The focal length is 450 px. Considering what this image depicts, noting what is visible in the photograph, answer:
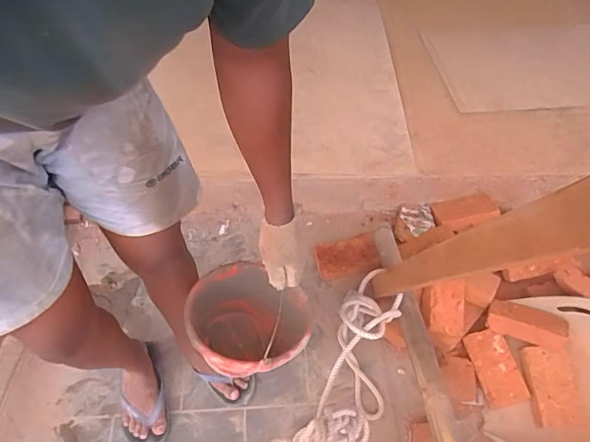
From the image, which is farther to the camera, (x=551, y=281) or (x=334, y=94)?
(x=334, y=94)

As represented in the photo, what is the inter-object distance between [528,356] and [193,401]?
865mm

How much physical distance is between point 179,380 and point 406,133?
1099 mm

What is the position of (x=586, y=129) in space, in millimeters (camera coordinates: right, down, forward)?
(1038, -326, 1582)

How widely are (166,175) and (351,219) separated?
894mm

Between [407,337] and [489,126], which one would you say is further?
[489,126]

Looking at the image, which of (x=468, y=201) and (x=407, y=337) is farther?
(x=468, y=201)

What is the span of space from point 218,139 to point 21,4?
1.22 m

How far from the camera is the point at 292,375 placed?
3.899 ft

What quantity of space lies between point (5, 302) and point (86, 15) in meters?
0.45

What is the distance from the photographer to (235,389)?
44.57 inches

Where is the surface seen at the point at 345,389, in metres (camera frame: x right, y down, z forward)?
(0.134, 0.450, 1.180)

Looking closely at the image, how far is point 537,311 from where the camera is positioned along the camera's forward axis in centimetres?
117.2

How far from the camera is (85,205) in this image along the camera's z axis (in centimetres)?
67.3

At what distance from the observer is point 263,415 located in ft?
3.71

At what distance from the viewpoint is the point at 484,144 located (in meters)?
1.62

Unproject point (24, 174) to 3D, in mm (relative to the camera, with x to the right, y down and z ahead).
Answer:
(-346, -60, 575)

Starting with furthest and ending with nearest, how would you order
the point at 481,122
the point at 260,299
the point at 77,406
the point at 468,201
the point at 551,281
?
1. the point at 481,122
2. the point at 468,201
3. the point at 551,281
4. the point at 77,406
5. the point at 260,299

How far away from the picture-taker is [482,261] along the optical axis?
1.821ft

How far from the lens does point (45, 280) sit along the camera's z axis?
2.056ft

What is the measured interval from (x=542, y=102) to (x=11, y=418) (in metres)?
2.06

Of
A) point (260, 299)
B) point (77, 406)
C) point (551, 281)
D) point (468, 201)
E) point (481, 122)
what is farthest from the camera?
point (481, 122)

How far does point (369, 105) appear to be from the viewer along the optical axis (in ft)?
5.42
